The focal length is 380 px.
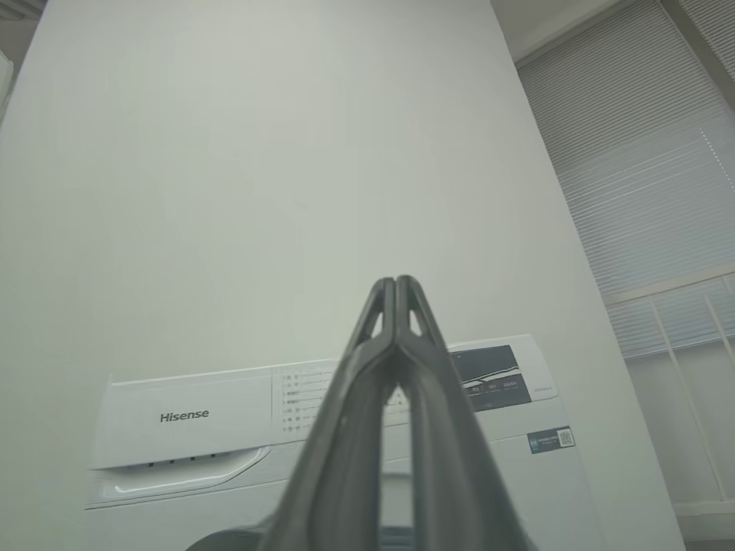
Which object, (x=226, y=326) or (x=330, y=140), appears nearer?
(x=226, y=326)

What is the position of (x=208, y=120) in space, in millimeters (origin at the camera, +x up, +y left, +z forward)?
(531, 543, 1317)

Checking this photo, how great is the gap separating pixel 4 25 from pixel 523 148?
205.8 cm

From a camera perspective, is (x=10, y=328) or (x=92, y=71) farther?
(x=92, y=71)

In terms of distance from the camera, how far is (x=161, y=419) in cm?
46.8

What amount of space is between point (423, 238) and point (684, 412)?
144.8 centimetres

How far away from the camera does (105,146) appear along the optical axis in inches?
48.19

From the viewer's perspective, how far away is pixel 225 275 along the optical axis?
113.4 cm

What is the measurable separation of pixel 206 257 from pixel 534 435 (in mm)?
990

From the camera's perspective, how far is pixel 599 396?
3.795 ft

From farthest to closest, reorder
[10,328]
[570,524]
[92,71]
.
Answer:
[92,71] > [10,328] > [570,524]

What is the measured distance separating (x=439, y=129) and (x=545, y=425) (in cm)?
127.9

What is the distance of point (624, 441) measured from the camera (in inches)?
43.86

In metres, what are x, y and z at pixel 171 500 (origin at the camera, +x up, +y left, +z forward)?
(-0.249, 0.216, 0.435)

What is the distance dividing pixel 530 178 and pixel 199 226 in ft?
4.08

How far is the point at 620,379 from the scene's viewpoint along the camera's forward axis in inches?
46.45

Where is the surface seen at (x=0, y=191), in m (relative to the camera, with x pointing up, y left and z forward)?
(0.245, 1.070, 1.140)

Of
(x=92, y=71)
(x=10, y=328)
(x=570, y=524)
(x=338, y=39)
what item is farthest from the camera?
(x=338, y=39)

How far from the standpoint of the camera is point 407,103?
1.52m

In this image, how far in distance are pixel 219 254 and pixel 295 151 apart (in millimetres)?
451

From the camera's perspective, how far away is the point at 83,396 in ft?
3.19

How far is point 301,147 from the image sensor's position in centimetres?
134.1

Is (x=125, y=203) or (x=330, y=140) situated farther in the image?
(x=330, y=140)
